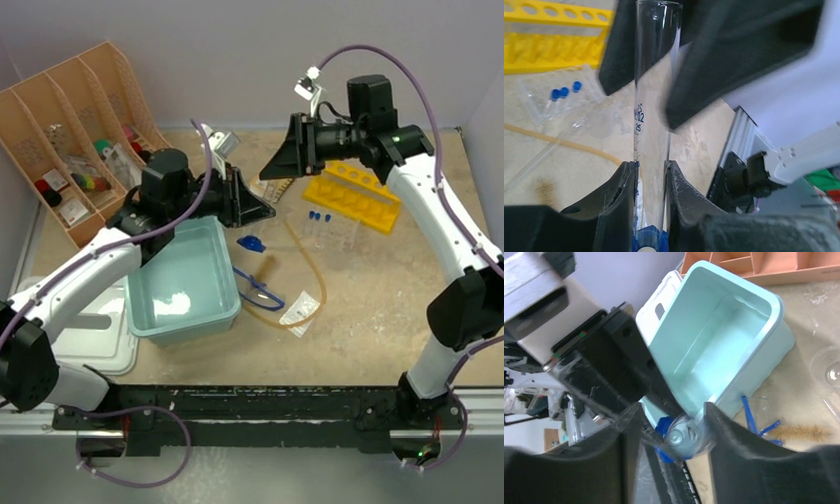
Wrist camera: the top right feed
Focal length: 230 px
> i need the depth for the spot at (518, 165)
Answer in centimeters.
~32.6 cm
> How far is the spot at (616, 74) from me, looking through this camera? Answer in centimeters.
~10.4 cm
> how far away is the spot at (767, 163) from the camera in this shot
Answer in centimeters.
~47.3 cm
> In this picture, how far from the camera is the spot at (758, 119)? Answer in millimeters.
~778 mm
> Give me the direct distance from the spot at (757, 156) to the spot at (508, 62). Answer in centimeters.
~51.1 cm
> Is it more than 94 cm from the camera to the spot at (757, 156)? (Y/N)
N
